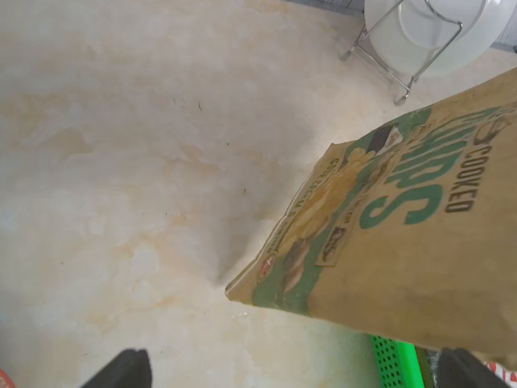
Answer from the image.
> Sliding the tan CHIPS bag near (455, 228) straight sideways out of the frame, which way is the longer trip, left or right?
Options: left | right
left
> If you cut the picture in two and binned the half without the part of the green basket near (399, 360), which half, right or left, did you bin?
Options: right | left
left
